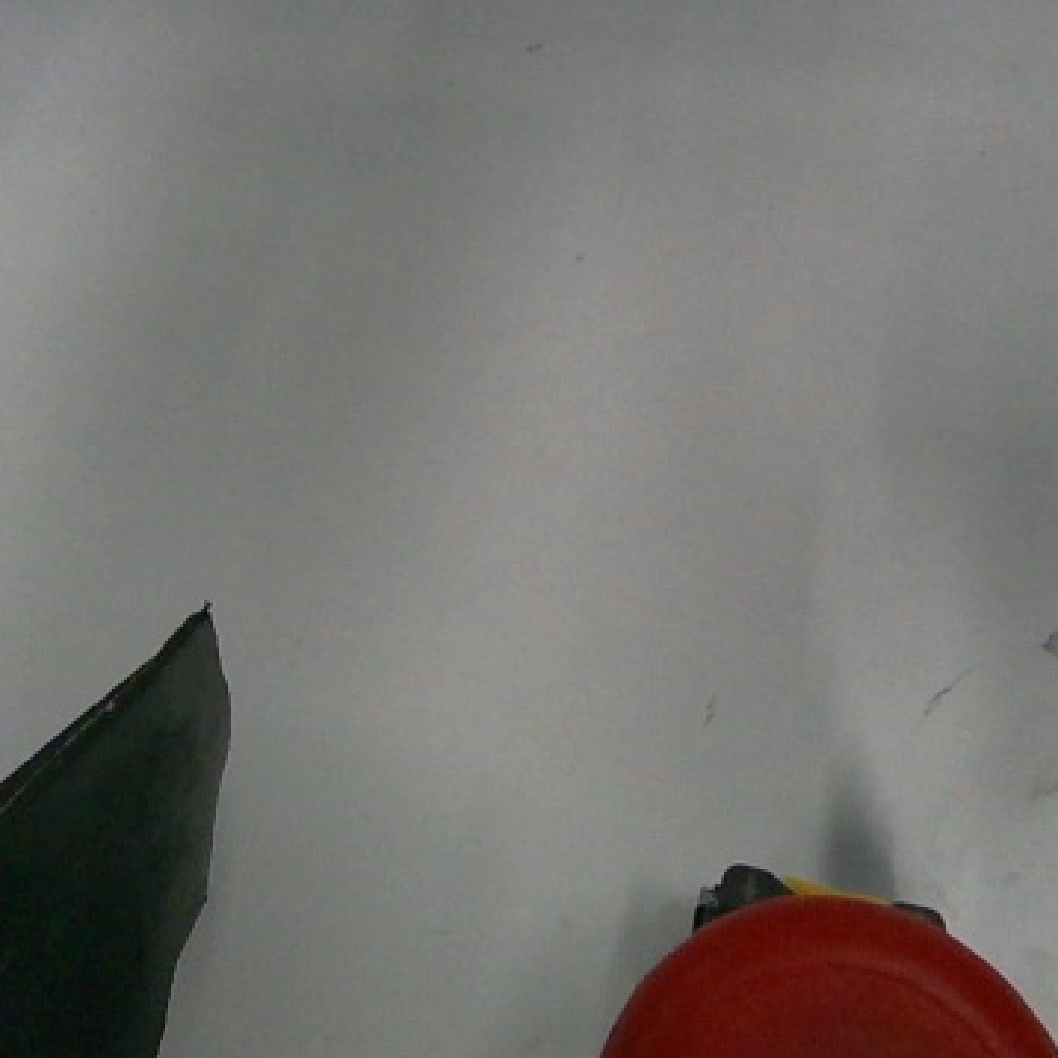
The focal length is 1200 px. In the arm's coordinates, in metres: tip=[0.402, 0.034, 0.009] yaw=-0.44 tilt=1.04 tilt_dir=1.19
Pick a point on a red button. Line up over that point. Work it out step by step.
Red button: at (834, 1015)
Spot straight below the gripper: (728, 829)
Offset right in the picture ≈ 0.008 m
Offset up in the picture ≈ -0.025 m
Picture right, in the arm's axes = (cos(yaw), sin(yaw)) = (cos(-0.44), sin(-0.44)) = (0.905, -0.426)
Picture up, in the arm's axes = (-sin(yaw), cos(yaw)) = (0.426, 0.905)
Move = offset right × picture right + offset up × picture up = 0.008 × (0.905, -0.426) + (-0.025) × (0.426, 0.905) = (-0.003, -0.026) m
Target = tip + move = (0.402, 0.034) + (-0.003, -0.026) = (0.399, 0.008) m
Length of the move = √((-0.003)² + (-0.026)²) = 0.026 m
Already lined up (within 0.02 m)? 0.026 ≥ 0.02, so no
